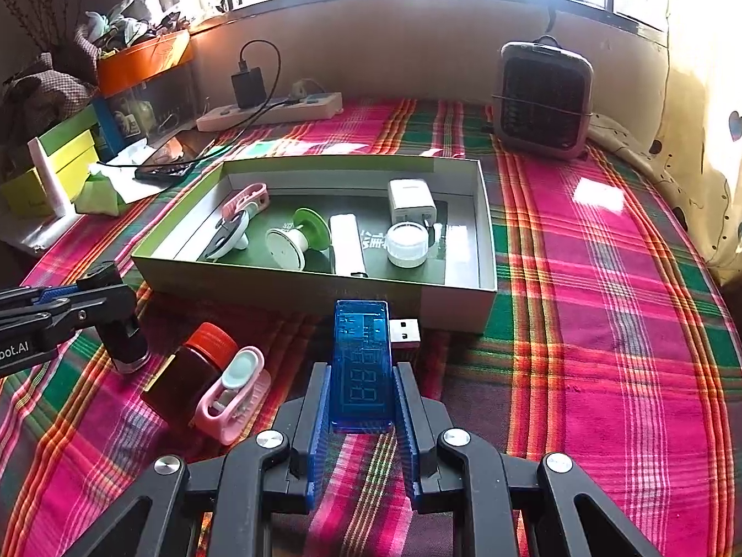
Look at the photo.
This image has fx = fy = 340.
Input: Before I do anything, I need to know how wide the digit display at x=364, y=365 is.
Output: About 0.022m
